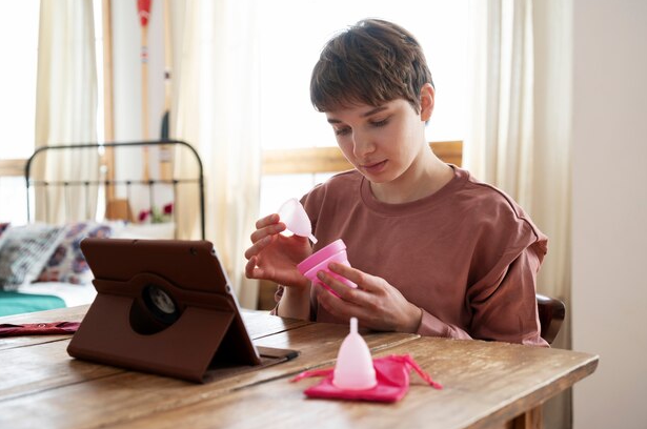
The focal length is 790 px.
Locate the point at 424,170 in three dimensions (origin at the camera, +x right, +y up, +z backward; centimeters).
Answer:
(20, 8, -152)

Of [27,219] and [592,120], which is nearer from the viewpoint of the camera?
[592,120]

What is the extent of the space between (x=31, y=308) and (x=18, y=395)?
2.20m

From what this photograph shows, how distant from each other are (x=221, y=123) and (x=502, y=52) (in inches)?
56.8

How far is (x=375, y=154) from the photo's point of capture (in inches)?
55.0

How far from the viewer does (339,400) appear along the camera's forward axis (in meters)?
0.84

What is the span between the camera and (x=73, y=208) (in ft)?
14.1

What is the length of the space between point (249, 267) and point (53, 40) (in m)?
3.45

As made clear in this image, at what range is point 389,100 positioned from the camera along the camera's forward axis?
1373 millimetres

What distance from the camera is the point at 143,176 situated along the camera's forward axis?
14.1 ft

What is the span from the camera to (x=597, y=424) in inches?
84.0

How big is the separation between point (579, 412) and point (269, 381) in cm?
150

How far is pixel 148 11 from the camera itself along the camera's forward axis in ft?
13.8

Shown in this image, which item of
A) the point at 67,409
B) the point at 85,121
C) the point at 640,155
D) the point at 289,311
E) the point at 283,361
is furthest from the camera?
the point at 85,121

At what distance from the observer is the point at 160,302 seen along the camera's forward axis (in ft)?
3.52

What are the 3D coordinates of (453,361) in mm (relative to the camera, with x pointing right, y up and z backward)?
(167, -187, -1007)

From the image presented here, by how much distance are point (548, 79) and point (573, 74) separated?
684mm

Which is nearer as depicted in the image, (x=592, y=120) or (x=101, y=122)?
(x=592, y=120)

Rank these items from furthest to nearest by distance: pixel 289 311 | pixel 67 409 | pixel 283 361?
1. pixel 289 311
2. pixel 283 361
3. pixel 67 409

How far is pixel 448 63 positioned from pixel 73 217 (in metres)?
2.26

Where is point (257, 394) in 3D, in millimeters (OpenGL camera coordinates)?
(-73, -199, -871)

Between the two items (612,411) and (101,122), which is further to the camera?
(101,122)

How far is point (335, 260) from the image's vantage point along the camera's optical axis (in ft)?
3.82
